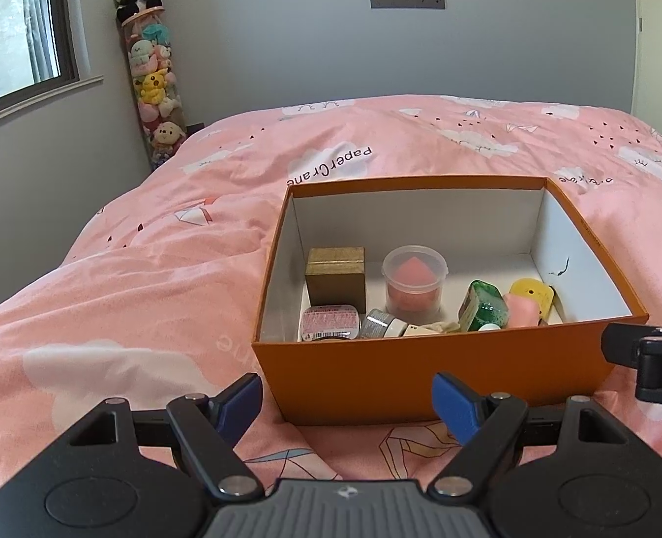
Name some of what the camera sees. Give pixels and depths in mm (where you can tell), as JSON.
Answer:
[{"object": "small grey jar", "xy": [376, 324], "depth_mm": 327}, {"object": "pink tin", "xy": [329, 321], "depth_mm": 365}, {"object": "pink bedspread", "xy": [148, 268], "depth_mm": 378}, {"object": "clear tub", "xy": [414, 278]}, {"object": "window", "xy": [5, 37]}, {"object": "gold cube", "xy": [337, 278], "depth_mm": 364}]

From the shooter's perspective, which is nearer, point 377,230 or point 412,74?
point 377,230

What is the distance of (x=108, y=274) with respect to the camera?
334mm

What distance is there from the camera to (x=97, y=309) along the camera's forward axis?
276 mm

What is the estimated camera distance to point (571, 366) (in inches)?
9.40

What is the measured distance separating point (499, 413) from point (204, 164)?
77.6 cm

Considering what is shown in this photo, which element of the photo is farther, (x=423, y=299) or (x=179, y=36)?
(x=179, y=36)

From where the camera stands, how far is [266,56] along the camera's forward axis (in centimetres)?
186.6

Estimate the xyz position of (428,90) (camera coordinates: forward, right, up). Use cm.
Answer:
(196.7, 57.0, 108.4)

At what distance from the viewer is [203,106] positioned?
2.02 m

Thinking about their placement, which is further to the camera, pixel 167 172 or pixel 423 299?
pixel 167 172

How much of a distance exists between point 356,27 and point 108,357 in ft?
7.02

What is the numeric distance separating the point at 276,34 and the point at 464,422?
2.23m

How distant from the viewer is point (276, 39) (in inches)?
71.19

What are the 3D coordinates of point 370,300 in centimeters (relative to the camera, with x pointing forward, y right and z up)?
(40.7, 4.4, -3.5)

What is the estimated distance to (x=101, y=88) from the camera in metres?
1.50

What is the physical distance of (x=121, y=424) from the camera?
0.246ft

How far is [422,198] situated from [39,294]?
412 mm
